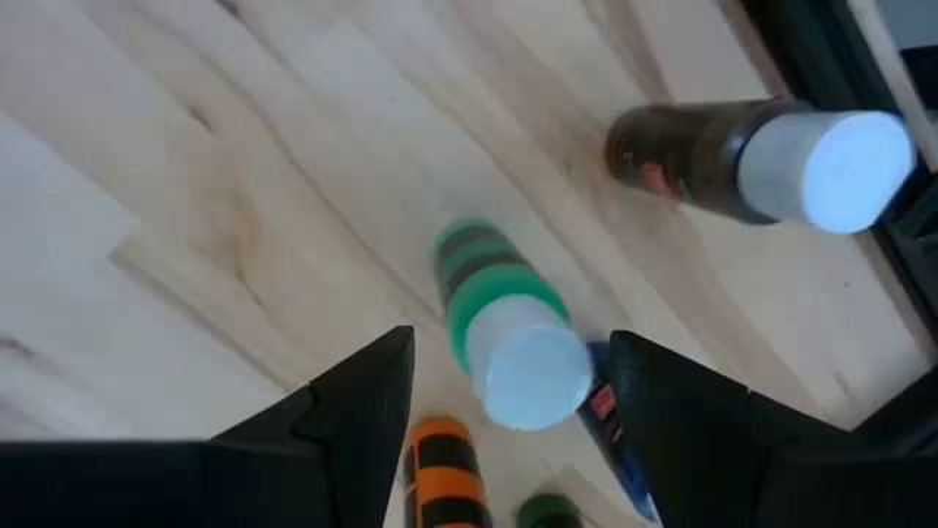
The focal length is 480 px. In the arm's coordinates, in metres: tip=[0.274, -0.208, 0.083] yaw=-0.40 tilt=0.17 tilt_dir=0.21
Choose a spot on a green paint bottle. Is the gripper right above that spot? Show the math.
Green paint bottle: pixel (499, 326)
Going straight down, the gripper lands at: (517, 348)
Gap right in the image ≈ -0.002 m
Gap up in the image ≈ 0.003 m
Image right, in the arm's axes = (cos(yaw), sin(yaw)) = (cos(-0.40), sin(-0.40)) = (0.921, -0.389)
Image up, in the arm's axes = (-sin(yaw), cos(yaw)) = (0.389, 0.921)
Move = gap right * image right + gap up * image up = -0.002 * (0.921, -0.389) + 0.003 * (0.389, 0.921) = (-0.001, 0.004) m
New position = tip + move = (0.274, -0.208) + (-0.001, 0.004) = (0.273, -0.204) m
Length of the move = sqrt((-0.001)^2 + 0.004^2) = 0.004 m
Lined up (within 0.02 m)? 0.004 < 0.02, so yes
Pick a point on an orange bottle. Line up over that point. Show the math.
Orange bottle: pixel (450, 473)
Going straight down, the gripper lands at: (517, 348)
Gap right in the image ≈ -0.010 m
Gap up in the image ≈ -0.081 m
Image right, in the arm's axes = (cos(yaw), sin(yaw)) = (cos(-0.40), sin(-0.40)) = (0.921, -0.389)
Image up, in the arm's axes = (-sin(yaw), cos(yaw)) = (0.389, 0.921)
Move = gap right * image right + gap up * image up = -0.010 * (0.921, -0.389) + (-0.081) * (0.389, 0.921) = (-0.041, -0.071) m
New position = tip + move = (0.274, -0.208) + (-0.041, -0.071) = (0.233, -0.279) m
Length of the move = sqrt((-0.041)^2 + (-0.071)^2) = 0.082 m
Lined up to begin with (within 0.02 m)? 0.082 >= 0.02, so no
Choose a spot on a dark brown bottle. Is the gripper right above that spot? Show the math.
Dark brown bottle: pixel (762, 159)
Going straight down, the gripper lands at: (517, 348)
Gap right in the image ≈ 0.067 m
Gap up in the image ≈ 0.042 m
Image right, in the arm's axes = (cos(yaw), sin(yaw)) = (cos(-0.40), sin(-0.40)) = (0.921, -0.389)
Image up, in the arm's axes = (-sin(yaw), cos(yaw)) = (0.389, 0.921)
Move = gap right * image right + gap up * image up = 0.067 * (0.921, -0.389) + 0.042 * (0.389, 0.921) = (0.078, 0.013) m
New position = tip + move = (0.274, -0.208) + (0.078, 0.013) = (0.352, -0.195) m
Length of the move = sqrt(0.078^2 + 0.013^2) = 0.079 m
Lined up (within 0.02 m)? 0.079 >= 0.02, so no
